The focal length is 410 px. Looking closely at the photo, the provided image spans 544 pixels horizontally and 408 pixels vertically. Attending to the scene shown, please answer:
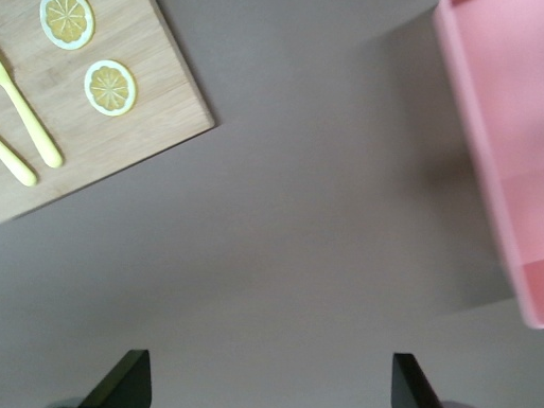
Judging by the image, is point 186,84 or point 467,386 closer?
point 186,84

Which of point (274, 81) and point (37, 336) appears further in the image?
point (37, 336)

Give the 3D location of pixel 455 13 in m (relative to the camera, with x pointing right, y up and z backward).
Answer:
(0.176, 0.184, -0.384)

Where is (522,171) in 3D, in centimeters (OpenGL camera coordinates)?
(26.7, 3.5, -41.8)

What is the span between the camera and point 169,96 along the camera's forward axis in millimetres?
459

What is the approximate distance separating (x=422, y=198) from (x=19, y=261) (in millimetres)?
545

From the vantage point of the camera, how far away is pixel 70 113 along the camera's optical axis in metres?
0.490

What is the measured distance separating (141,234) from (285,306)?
0.208 meters

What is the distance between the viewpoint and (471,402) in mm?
531

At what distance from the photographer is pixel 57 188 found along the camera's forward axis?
52.6 centimetres

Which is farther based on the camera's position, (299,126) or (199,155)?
(199,155)

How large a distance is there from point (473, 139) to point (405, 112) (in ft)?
0.247

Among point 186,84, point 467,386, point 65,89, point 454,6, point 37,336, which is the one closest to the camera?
point 454,6

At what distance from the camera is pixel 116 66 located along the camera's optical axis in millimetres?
457

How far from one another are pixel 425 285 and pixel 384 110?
0.218 meters

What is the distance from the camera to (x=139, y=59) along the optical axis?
45.2cm

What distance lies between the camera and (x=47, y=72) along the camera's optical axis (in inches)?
18.82

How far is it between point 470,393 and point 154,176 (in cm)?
50.1

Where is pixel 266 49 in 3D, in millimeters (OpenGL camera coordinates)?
(-5, 162, -432)

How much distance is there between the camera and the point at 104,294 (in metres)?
0.584

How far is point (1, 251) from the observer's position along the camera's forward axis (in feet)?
1.939

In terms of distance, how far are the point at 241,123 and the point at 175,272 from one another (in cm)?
22.0

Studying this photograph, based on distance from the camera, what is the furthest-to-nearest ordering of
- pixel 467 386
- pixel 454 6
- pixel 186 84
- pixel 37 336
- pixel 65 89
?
pixel 37 336 > pixel 467 386 > pixel 65 89 > pixel 186 84 > pixel 454 6
